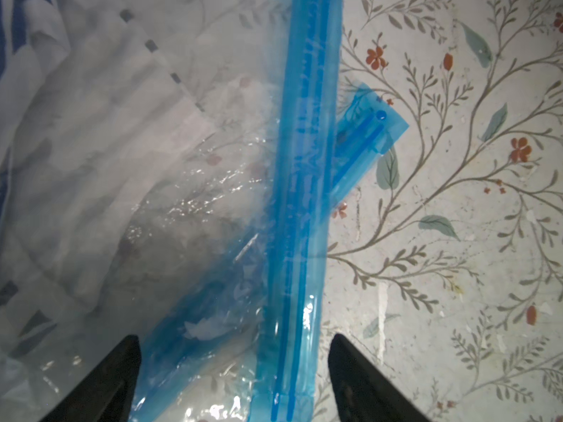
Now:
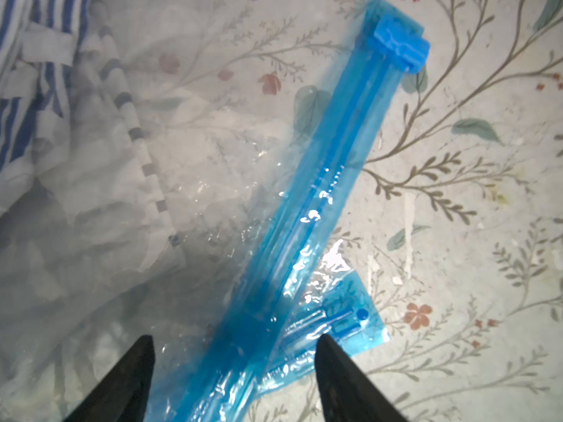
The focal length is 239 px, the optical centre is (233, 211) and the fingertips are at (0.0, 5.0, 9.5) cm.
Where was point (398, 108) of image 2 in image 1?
[374, 203]
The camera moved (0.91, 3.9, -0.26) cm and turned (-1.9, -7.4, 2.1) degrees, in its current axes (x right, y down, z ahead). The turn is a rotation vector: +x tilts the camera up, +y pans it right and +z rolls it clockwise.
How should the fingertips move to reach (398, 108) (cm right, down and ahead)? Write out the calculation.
Match in image 1: (374, 203)
Lens distortion: small, but non-square pixels can throw off triangulation
Estimated depth ≈ 12.6 cm
Right of the camera ≈ 8.8 cm
Down from the camera ≈ -5.1 cm
From the fingertips = (right, down, depth) - fingertips = (8.8, -5.1, 12.6) - (0.0, 5.0, 9.5) = (8.8, -10.1, 3.1) cm
Between the fingers? no
